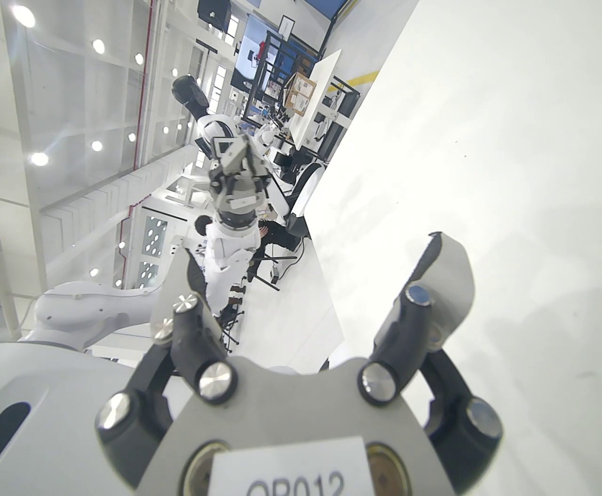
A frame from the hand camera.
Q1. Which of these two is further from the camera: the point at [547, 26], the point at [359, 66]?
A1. The point at [359, 66] is the farther one.

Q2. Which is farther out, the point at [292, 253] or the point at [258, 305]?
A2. Looks like the point at [258, 305].

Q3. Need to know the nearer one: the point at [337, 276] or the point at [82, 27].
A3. The point at [337, 276] is closest.

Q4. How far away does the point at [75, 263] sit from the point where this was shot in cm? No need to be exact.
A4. Looks like 406cm.

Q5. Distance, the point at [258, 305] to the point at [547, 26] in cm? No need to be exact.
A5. 376cm

